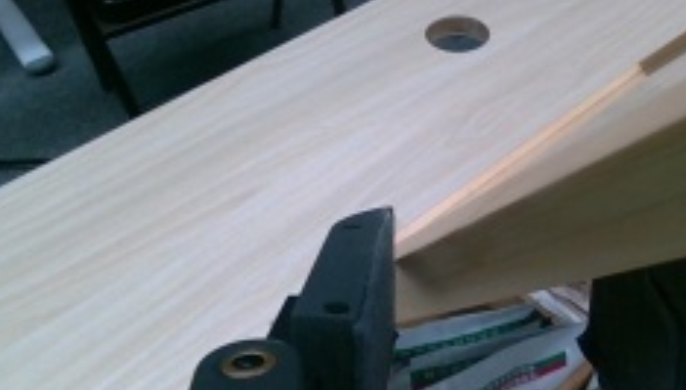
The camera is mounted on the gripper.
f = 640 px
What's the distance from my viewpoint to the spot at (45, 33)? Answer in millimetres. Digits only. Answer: 1745
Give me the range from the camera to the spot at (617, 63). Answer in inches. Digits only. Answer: 17.6
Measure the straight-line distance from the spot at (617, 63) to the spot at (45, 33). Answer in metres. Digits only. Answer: 1.625
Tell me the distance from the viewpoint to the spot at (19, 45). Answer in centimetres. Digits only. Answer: 163.3
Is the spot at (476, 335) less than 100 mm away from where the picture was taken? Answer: No
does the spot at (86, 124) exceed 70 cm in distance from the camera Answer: Yes
